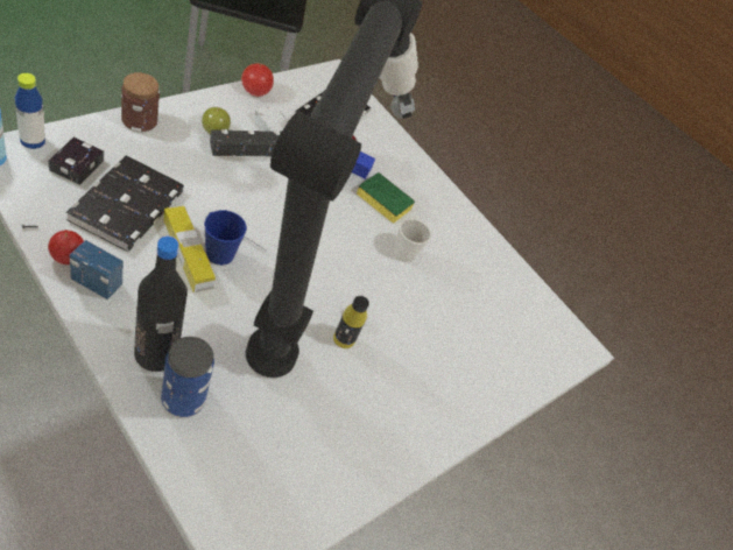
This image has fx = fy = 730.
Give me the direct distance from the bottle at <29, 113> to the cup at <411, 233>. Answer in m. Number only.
0.80
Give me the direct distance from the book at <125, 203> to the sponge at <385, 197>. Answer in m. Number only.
0.56
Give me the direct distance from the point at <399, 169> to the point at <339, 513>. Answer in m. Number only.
0.87
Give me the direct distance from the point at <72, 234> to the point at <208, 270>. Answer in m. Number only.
0.25
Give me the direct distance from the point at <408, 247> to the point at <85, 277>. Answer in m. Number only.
0.64
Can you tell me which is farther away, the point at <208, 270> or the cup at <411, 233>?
cup at <411, 233>
